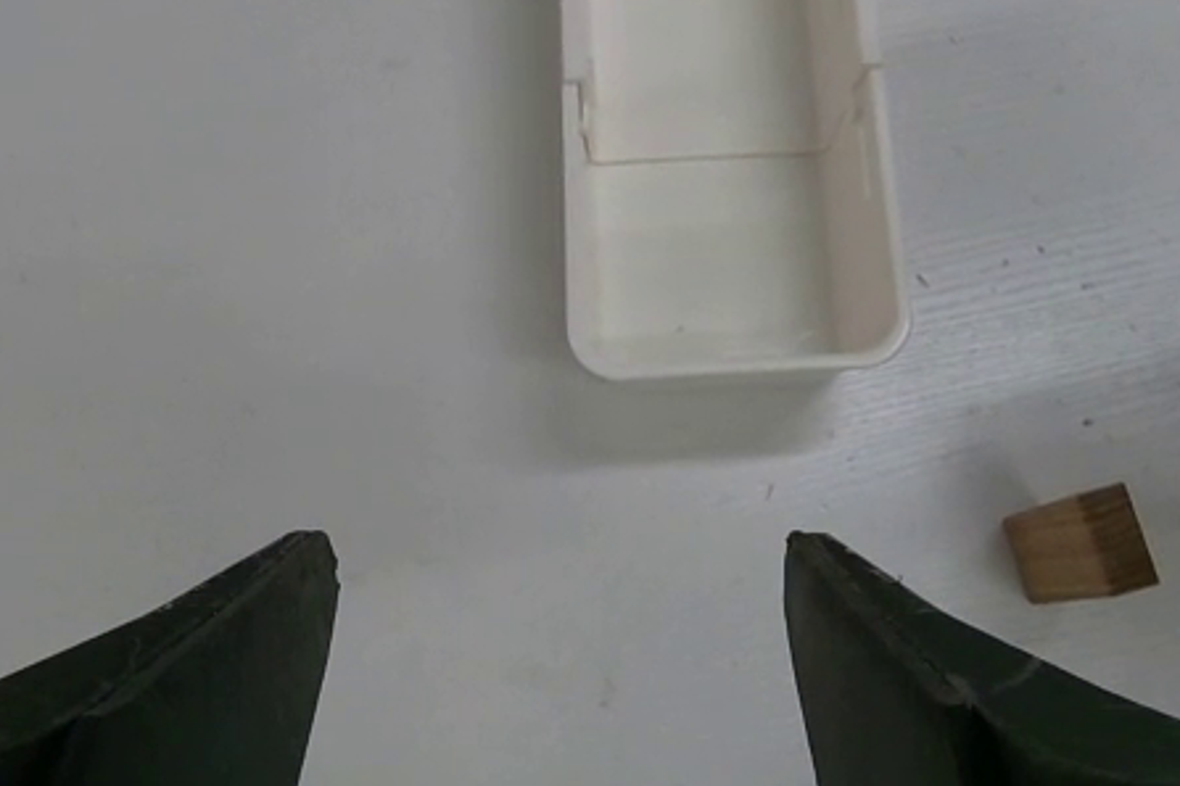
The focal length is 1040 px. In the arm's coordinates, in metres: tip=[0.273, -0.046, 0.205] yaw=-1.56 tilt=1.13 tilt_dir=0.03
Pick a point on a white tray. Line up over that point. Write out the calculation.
White tray: at (732, 230)
Spot straight below the gripper: (600, 630)
Error right in the image ≈ 0.047 m
Error up in the image ≈ 0.137 m
Image right, in the arm's axes = (cos(yaw), sin(yaw)) = (cos(-1.56), sin(-1.56)) = (0.011, -1.000)
Image up, in the arm's axes = (-sin(yaw), cos(yaw)) = (1.000, 0.011)
Move = error right × image right + error up × image up = 0.047 × (0.011, -1.000) + 0.137 × (1.000, 0.011) = (0.138, -0.045) m
New position = tip + move = (0.273, -0.046) + (0.138, -0.045) = (0.411, -0.091) m
Length of the move = √(0.138² + (-0.045)²) = 0.145 m
Lined up already (within 0.02 m)? 0.145 ≥ 0.02, so no
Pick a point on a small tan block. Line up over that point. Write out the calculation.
Small tan block: at (1078, 547)
Spot straight below the gripper: (600, 630)
Error right in the image ≈ 0.137 m
Error up in the image ≈ 0.020 m
Image right, in the arm's axes = (cos(yaw), sin(yaw)) = (cos(-1.56), sin(-1.56)) = (0.011, -1.000)
Image up, in the arm's axes = (-sin(yaw), cos(yaw)) = (1.000, 0.011)
Move = error right × image right + error up × image up = 0.137 × (0.011, -1.000) + 0.020 × (1.000, 0.011) = (0.022, -0.137) m
New position = tip + move = (0.273, -0.046) + (0.022, -0.137) = (0.295, -0.183) m
Length of the move = √(0.022² + (-0.137)²) = 0.139 m
Lined up already (within 0.02 m)? 0.139 ≥ 0.02, so no
